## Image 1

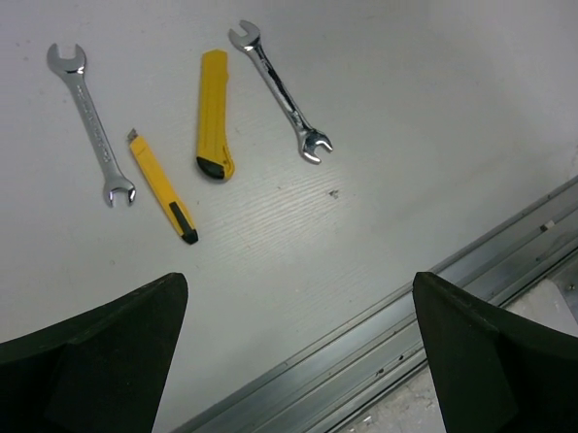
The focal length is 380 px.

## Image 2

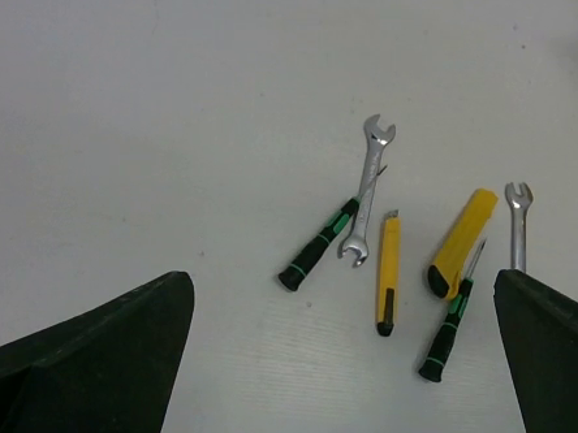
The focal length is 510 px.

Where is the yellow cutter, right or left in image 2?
right
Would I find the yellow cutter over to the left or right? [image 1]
left
